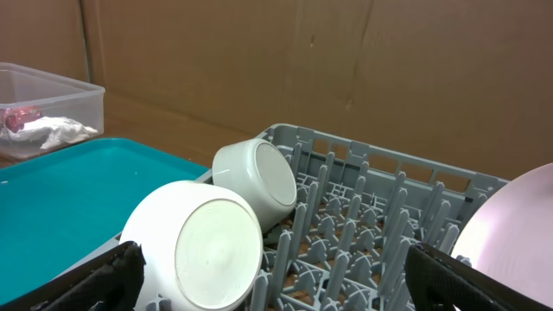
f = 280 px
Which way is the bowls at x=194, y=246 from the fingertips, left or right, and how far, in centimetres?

Close to 5.6 centimetres left.

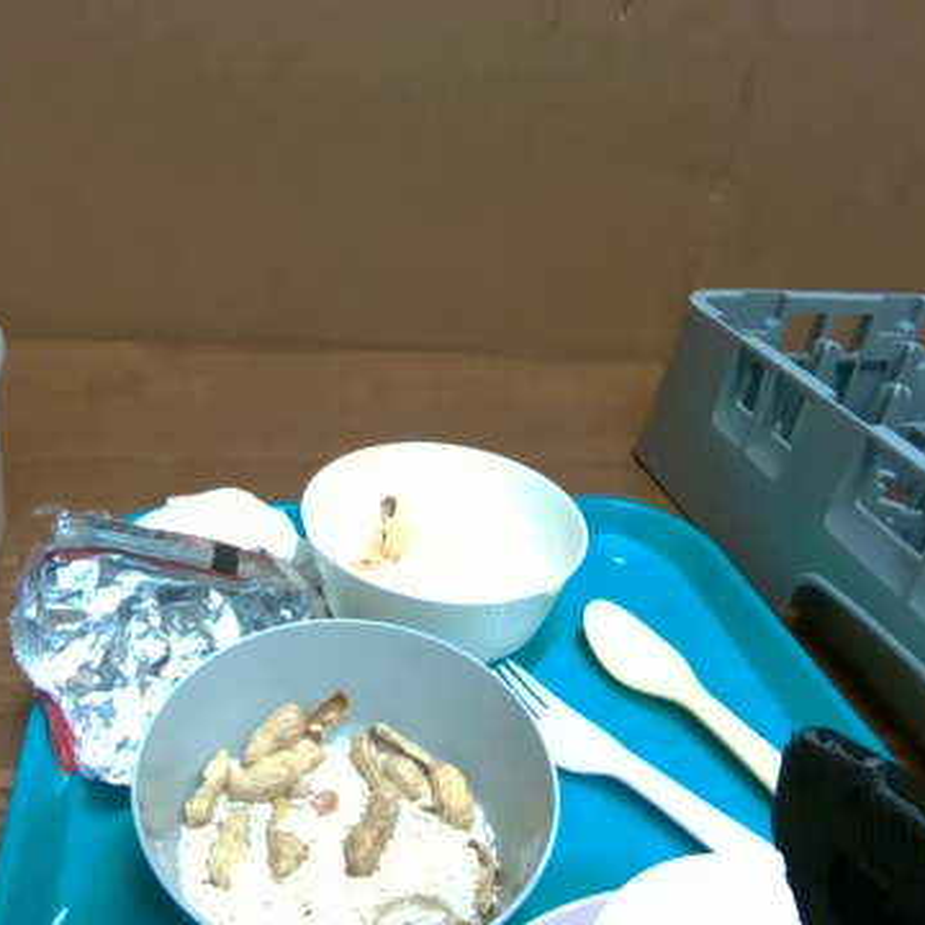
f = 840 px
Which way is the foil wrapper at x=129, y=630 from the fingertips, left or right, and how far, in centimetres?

Close to 8.7 centimetres left.

